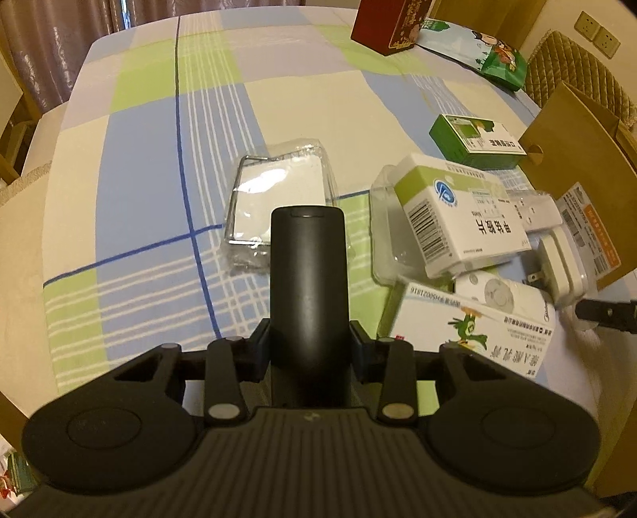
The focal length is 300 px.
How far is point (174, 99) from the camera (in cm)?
24.5
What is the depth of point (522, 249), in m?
0.18
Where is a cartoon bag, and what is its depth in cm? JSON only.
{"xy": [478, 48], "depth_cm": 37.9}
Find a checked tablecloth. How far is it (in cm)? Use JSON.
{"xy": [151, 167], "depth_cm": 20.4}
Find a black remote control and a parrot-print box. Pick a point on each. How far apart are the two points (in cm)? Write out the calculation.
Black remote control: pixel (309, 279), depth ≈ 13.1 cm
Parrot-print box: pixel (474, 335), depth ≈ 15.1 cm
Gap in the image plane ≈ 10.3 cm
Depth gap = 15.1 - 13.1 = 2.0 cm
Total distance = sqrt(gap in the image plane^2 + depth gap^2) = sqrt(10.3^2 + 2.0^2) = 10.5 cm
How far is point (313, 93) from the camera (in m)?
0.28
